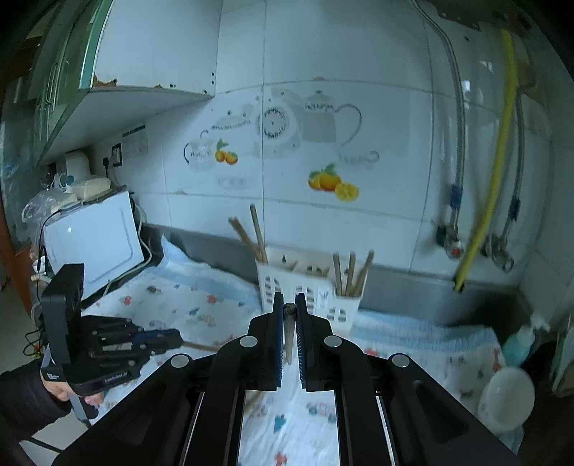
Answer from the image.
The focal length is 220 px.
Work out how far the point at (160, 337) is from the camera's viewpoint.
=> 20.1 cm.
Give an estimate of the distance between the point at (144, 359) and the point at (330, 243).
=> 39.2 cm.
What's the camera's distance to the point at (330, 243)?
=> 45.7 cm.
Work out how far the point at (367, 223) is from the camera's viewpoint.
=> 41.0 cm.
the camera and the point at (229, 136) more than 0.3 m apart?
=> Yes.
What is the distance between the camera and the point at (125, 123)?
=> 47.3 cm.
